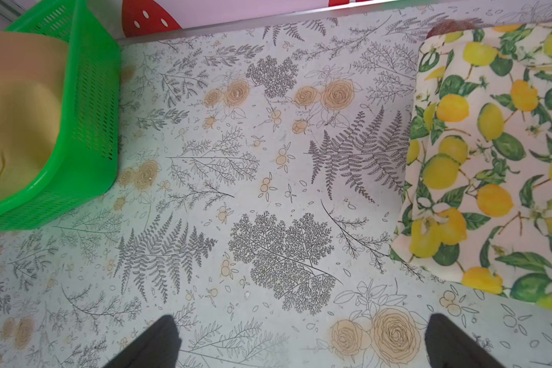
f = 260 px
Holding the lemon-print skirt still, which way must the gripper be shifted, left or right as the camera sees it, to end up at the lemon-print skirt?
right
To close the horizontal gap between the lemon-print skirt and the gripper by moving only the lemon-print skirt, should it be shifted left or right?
left
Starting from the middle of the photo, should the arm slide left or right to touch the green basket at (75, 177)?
left
